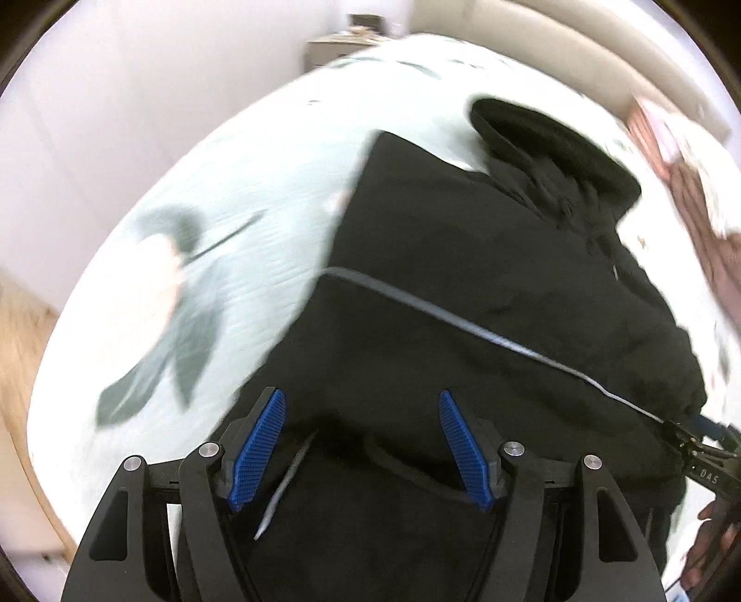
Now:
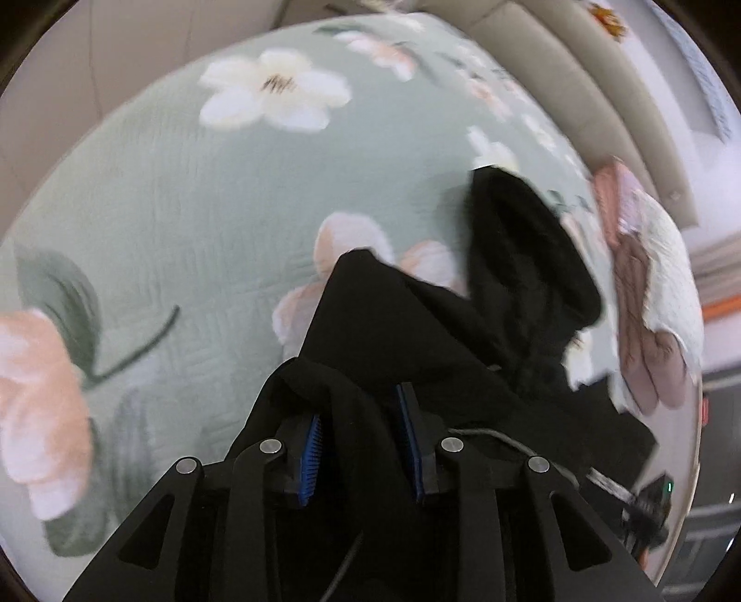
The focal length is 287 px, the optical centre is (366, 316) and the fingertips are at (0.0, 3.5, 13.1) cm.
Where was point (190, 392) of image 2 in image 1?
[261, 253]
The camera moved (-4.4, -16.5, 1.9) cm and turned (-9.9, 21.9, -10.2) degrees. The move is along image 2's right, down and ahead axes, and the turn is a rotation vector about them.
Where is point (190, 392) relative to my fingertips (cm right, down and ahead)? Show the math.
Same point in image 1: (261, 253)
Lens distortion: too large to triangulate
Depth ≈ 15.6 cm
Right of the camera ≈ -11.4 cm
Down from the camera ≈ 5.0 cm
Offset = (right, down, depth) - fingertips = (-11.4, 5.0, 15.6) - (0.0, 3.5, 13.1) = (-11.4, 1.5, 2.5) cm
Between the fingers? no
